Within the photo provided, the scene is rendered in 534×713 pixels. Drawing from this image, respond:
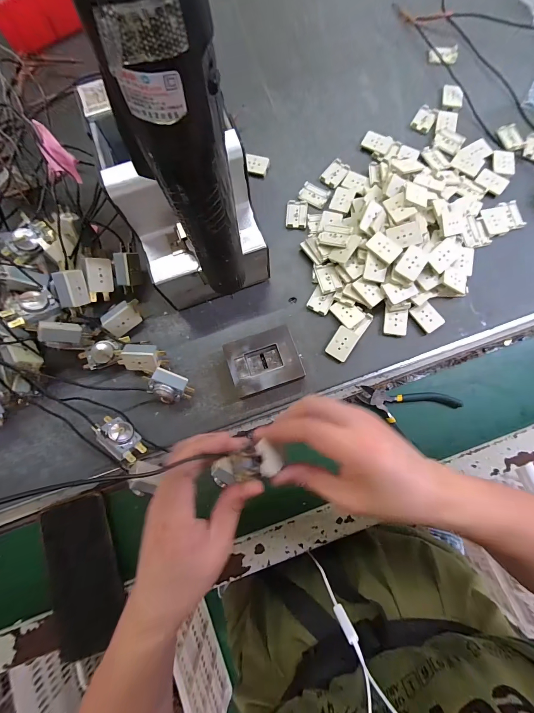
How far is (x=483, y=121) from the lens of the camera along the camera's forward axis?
1.373ft

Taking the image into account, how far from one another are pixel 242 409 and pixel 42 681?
35.46 inches

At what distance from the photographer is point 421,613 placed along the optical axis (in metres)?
0.301

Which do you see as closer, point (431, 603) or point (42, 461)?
point (431, 603)

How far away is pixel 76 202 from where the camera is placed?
0.345 meters

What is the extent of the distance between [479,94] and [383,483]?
551 millimetres

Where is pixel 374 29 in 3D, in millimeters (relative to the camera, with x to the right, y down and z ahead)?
(164, -502, 460)

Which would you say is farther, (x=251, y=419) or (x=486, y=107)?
(x=486, y=107)

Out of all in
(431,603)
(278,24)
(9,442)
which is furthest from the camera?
(278,24)

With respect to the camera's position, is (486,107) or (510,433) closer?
(510,433)

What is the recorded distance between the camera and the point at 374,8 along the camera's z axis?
0.468m

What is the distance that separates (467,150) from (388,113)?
123mm

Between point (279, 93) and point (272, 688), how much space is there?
29.25 inches

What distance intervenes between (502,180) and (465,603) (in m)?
0.506

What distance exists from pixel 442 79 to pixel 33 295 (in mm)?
614

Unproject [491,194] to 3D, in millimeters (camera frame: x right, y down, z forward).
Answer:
(300, -217, 402)

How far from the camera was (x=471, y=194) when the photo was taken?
40.1 centimetres

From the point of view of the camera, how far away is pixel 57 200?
339 millimetres

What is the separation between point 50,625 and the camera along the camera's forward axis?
0.339 metres

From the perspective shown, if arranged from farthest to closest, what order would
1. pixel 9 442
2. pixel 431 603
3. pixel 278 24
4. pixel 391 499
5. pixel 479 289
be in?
pixel 278 24 → pixel 479 289 → pixel 9 442 → pixel 431 603 → pixel 391 499

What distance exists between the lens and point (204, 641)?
0.841 meters

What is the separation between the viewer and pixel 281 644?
0.326 m

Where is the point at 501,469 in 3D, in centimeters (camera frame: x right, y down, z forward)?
(28.6, 13.9, 36.9)
